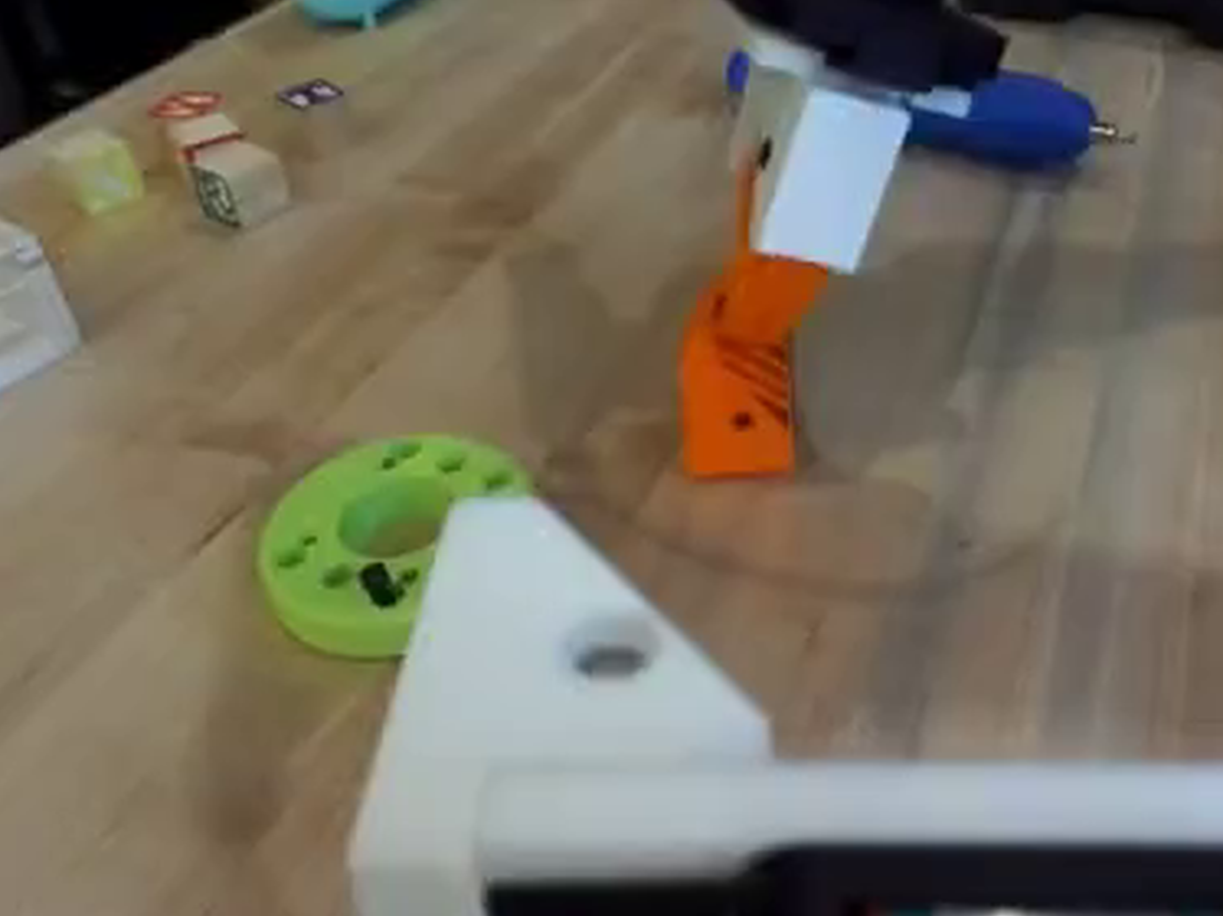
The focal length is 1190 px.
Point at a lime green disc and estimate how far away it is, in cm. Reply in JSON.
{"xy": [351, 534], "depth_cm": 39.5}
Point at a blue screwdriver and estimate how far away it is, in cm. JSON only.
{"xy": [1031, 125], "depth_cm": 59.9}
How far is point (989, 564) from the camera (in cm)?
39.9
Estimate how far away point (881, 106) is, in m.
0.35
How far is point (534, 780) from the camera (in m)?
0.09
